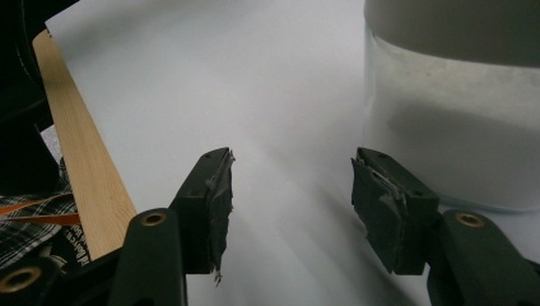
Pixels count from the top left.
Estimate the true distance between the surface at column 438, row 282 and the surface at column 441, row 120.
About 43 millimeters.
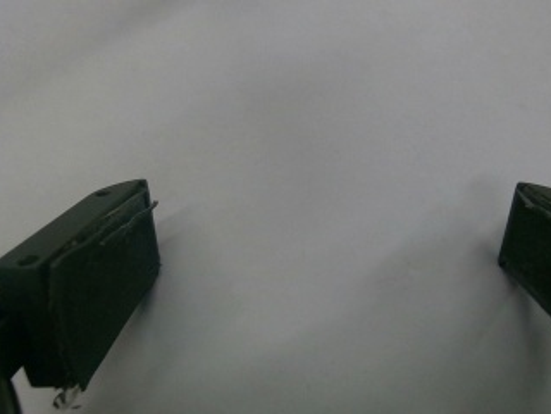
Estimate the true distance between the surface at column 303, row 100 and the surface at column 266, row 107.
About 12 millimeters.
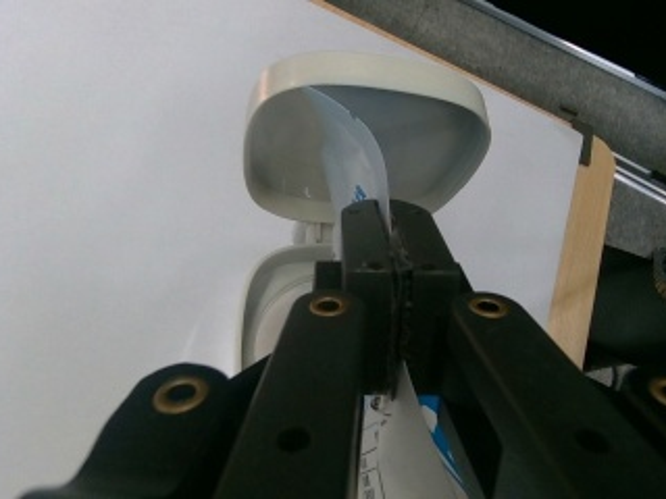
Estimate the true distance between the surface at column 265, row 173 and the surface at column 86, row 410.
About 171 millimeters.
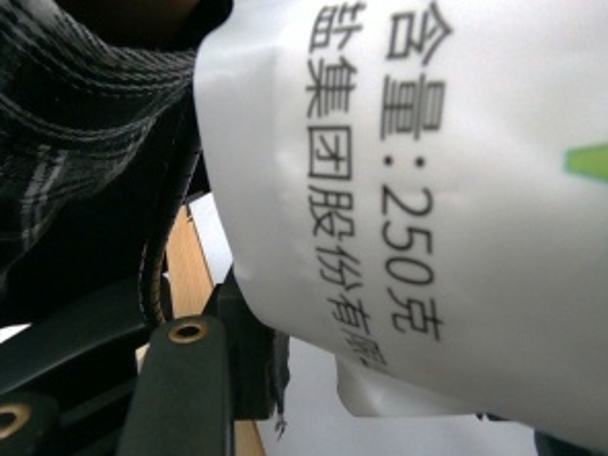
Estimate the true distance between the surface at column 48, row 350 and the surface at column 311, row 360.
About 283 millimeters.
